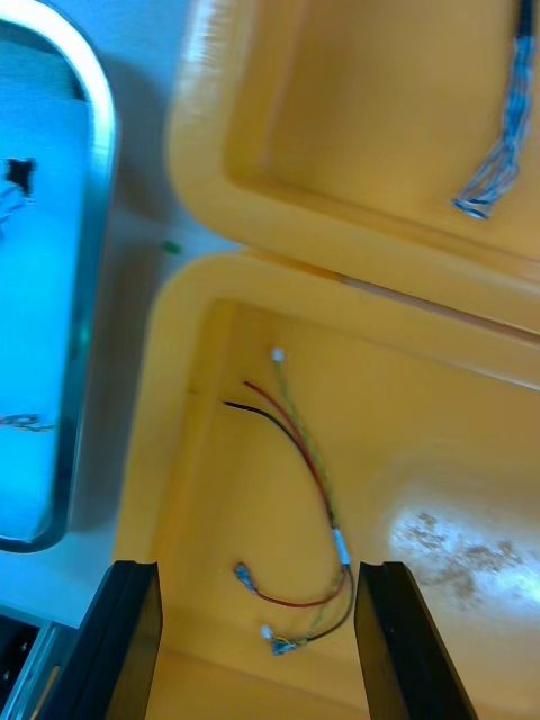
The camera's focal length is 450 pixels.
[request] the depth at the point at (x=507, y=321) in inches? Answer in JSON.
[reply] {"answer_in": 5.3}
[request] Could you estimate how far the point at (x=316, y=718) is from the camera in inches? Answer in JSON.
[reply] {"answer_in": 11.6}
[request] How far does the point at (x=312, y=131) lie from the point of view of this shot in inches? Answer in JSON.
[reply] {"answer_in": 7.0}
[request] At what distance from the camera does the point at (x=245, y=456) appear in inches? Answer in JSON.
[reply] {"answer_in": 9.3}
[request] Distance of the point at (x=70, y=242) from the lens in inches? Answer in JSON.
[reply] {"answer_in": 8.0}
